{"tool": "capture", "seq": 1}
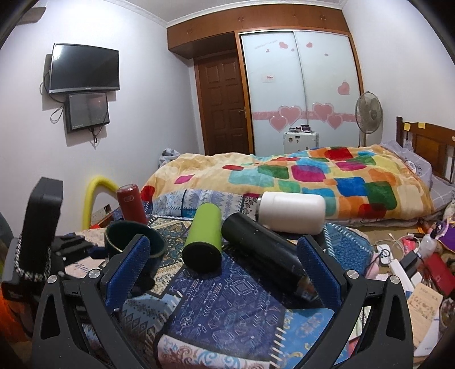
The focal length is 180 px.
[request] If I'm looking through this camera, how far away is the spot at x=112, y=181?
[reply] 1.303m.
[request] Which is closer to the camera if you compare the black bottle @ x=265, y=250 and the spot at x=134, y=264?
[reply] Should be the spot at x=134, y=264.
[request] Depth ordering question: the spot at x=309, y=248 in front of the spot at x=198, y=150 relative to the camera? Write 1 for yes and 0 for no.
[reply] 1
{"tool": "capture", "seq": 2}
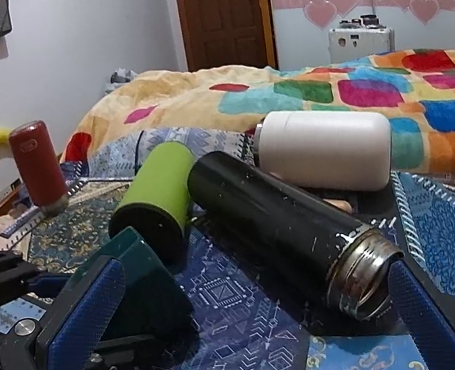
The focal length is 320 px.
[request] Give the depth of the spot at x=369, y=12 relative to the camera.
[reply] About 1.650m from the camera.
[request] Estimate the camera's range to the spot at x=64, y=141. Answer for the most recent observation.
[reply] It's about 1.551m away.
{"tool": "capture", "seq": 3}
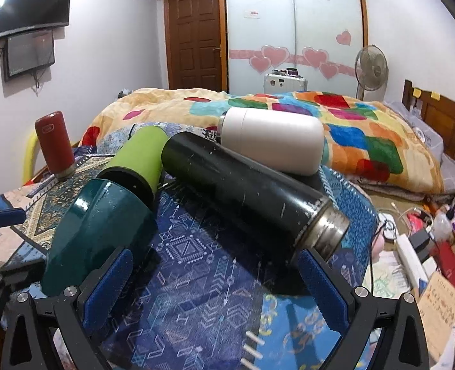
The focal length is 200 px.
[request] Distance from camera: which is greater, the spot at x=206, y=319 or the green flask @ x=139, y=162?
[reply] The green flask @ x=139, y=162 is the more distant one.
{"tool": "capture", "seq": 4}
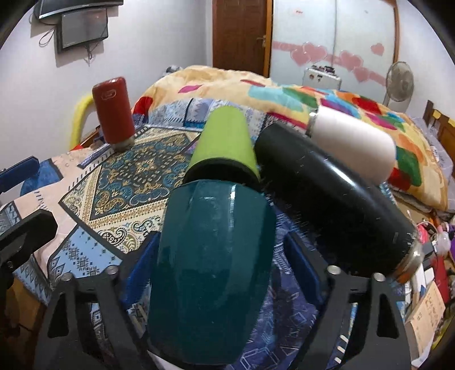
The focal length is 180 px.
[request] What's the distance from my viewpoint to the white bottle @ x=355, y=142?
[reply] Its depth is about 0.164m.
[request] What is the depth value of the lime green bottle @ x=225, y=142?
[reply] About 0.144m from the camera.
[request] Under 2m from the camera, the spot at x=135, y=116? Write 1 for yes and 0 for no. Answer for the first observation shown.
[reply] 1
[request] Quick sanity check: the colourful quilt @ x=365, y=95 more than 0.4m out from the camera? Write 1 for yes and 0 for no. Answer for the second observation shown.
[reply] 1
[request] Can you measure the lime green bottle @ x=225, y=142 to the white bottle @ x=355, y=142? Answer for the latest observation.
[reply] approx 0.163m
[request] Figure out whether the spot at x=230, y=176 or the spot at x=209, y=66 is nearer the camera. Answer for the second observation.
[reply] The spot at x=230, y=176.
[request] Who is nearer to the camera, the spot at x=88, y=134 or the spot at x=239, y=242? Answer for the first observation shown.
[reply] Should be the spot at x=239, y=242.
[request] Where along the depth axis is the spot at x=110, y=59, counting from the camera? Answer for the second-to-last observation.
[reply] Estimated at 1.352m.
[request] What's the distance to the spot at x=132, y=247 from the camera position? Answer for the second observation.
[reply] Roughly 0.168m.
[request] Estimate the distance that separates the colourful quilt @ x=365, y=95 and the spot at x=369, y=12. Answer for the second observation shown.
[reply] Around 1.436m.
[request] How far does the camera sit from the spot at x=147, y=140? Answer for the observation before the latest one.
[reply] Roughly 0.234m.
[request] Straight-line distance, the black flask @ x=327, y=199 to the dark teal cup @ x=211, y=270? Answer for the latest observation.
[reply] My estimate is 0.105m.
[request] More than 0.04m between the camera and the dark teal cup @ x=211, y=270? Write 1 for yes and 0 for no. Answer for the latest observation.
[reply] 1
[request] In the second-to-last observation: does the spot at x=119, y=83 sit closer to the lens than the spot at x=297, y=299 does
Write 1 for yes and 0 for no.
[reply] 0
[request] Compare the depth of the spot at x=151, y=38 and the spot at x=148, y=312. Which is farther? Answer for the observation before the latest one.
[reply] The more distant is the spot at x=151, y=38.
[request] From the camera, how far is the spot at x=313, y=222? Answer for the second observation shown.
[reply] Around 0.188m.
